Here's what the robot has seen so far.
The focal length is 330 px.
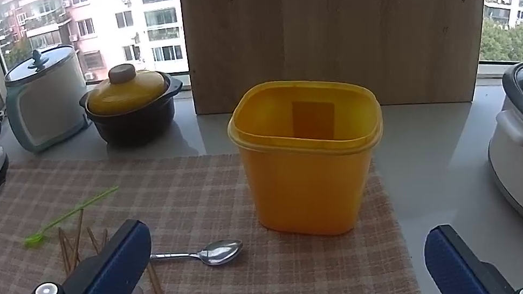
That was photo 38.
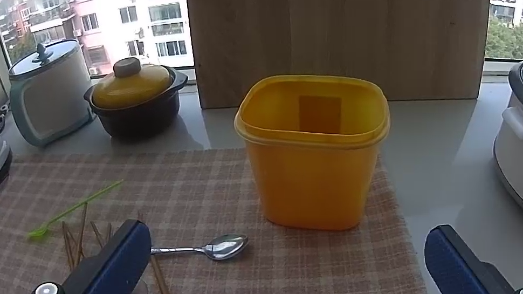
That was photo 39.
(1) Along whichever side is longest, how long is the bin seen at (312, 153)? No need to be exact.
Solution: ~17 centimetres.
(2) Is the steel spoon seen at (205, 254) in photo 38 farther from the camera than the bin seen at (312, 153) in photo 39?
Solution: Yes.
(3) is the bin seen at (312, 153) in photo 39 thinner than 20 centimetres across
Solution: Yes.
